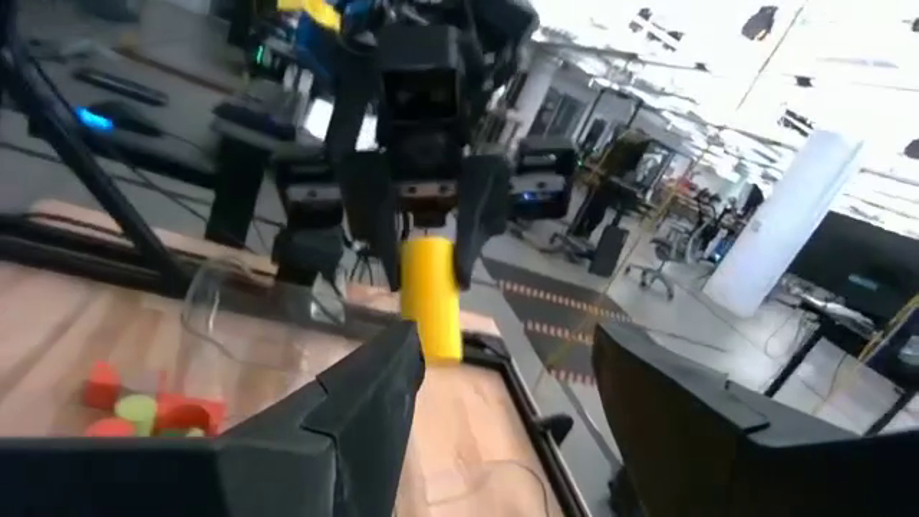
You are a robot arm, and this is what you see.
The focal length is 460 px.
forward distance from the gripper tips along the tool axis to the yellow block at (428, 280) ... 11.4cm.
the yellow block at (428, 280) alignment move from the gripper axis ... Left: 3.0cm; down: 3.3cm.
